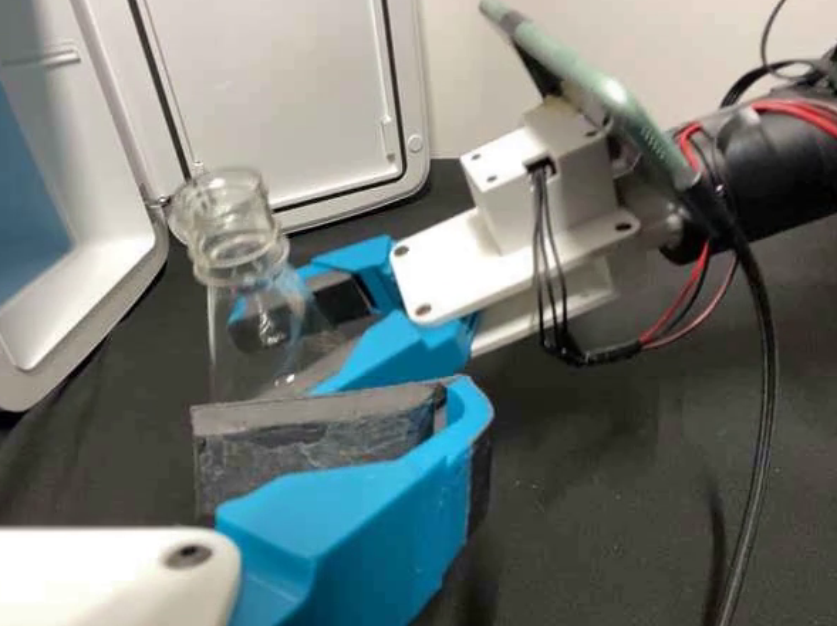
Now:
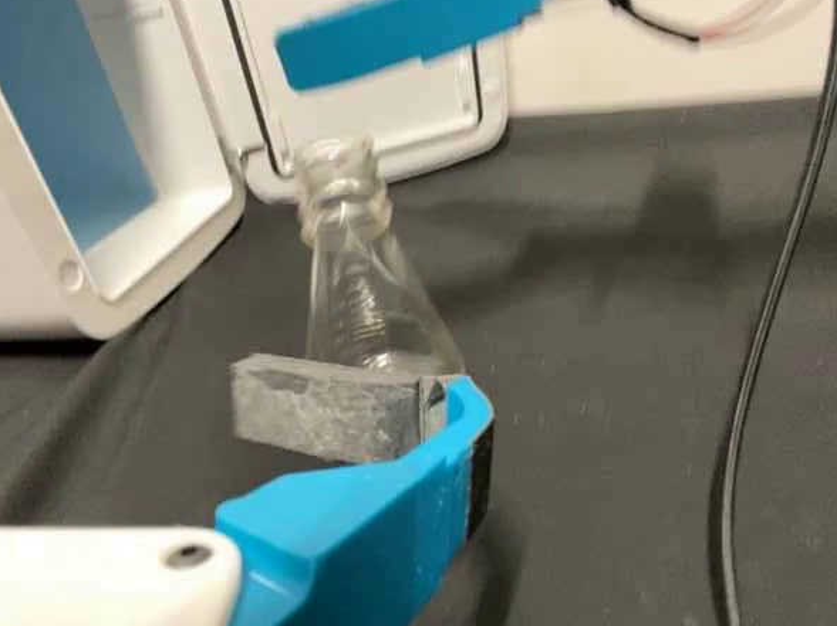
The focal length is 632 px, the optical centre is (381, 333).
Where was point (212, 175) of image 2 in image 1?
[133, 223]
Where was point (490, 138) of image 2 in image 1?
[415, 183]
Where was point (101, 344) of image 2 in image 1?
[19, 417]
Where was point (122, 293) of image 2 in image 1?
[41, 359]
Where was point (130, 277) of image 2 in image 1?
[48, 340]
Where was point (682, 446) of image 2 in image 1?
[609, 518]
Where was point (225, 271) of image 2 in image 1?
[150, 328]
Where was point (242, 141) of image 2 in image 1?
[164, 188]
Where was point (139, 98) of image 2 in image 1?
[54, 146]
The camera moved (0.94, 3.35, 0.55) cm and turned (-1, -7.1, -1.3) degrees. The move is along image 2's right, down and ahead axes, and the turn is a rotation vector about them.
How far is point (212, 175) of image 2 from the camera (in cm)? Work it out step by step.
In image 1: (133, 223)
Lens distortion: small
With the camera's turn undone = (133, 223) rotated by (1, 7.1, 1.3) degrees = (222, 212)
Shift in y = 212 - 175 = 37 px
Pixels from centre = 212 - 333 = -121 px
Depth = (focal length × move down - pixels from centre × move ahead) / shift = (632 × 3.35 - (-121) × 0.55) / 37 = (2117.2 - (-66.55)) / 37 = 2183.75 / 37 = 59.0 cm
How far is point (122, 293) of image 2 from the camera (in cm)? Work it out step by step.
In image 1: (41, 359)
Lens distortion: small
With the camera's turn undone = (41, 359) rotated by (1, 7.1, 1.3) degrees = (136, 340)
Shift in y = 340 - 293 = 47 px
Pixels from centre = 340 - 333 = 7 px
Depth = (focal length × move down - pixels from centre × move ahead) / shift = (632 × 3.35 - 7 × 0.55) / 47 = (2117.2 - 3.85) / 47 = 2113.35 / 47 = 45.0 cm
